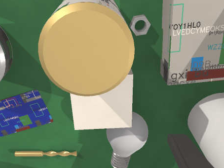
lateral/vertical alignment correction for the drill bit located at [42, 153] left 0.07 m; down 0.17 m
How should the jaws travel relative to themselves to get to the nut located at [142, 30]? right 0.07 m; up 0.01 m; forward 0.18 m
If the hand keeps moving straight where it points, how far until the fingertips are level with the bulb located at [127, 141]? 0.14 m
